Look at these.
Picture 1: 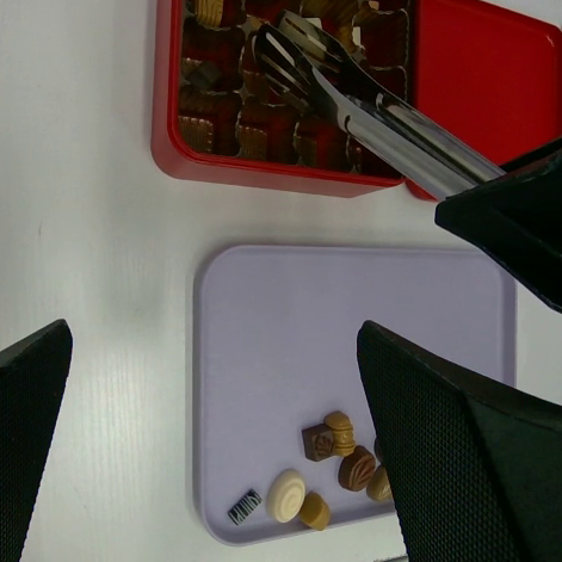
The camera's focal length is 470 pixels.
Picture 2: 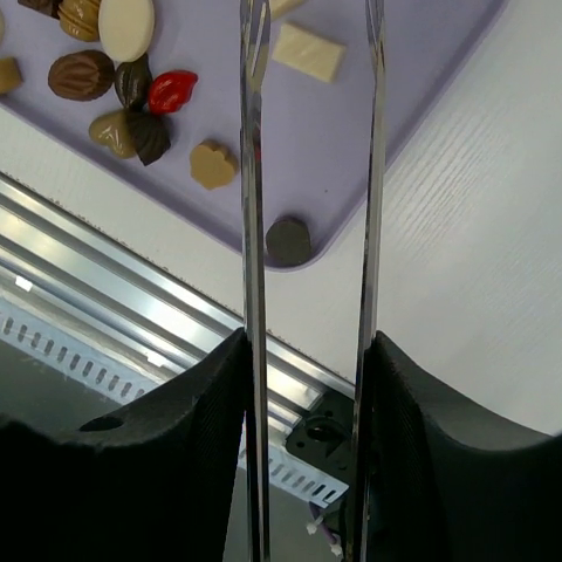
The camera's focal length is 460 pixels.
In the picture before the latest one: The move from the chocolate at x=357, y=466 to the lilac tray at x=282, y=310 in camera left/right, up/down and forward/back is 60 mm left, 125 mm up and 7 mm back.
